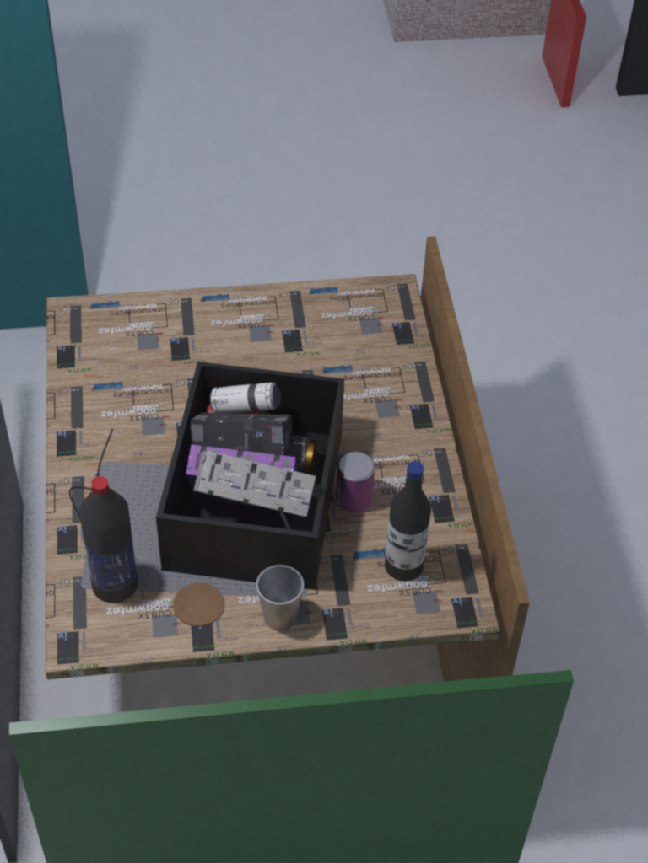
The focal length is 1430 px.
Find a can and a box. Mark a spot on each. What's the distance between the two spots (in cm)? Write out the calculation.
Can: pixel (245, 398), depth: about 284.1 cm
Box: pixel (254, 483), depth: about 262.6 cm
Gap across the image: about 16.4 cm
Depth gap = 284.1 - 262.6 = 21.5 cm
Straight-line distance = sqrt(gap across the image^2 + depth gap^2) = sqrt(16.4^2 + 21.5^2) = 27.0 cm
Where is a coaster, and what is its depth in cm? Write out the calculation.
Pixel: (198, 604)
Edges: (173, 604), (224, 604)
Apparent size = 224 - 173 = 51 px
Actual size: about 9.6 cm
Depth = focal length * actual size / apparent size = 1430 * 9.6 / 51 = 269.2 cm
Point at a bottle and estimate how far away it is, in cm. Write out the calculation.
Pixel: (408, 527)
Edges: (389, 519), (429, 523)
Apparent size = sqrt((429 - 389)^2 + (523 - 519)^2) = 40 px
Actual size: about 7.5 cm
Depth = focal length * actual size / apparent size = 1430 * 7.5 / 40 = 268.1 cm
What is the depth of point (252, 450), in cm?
279.5
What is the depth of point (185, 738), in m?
2.217
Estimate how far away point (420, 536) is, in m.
2.662
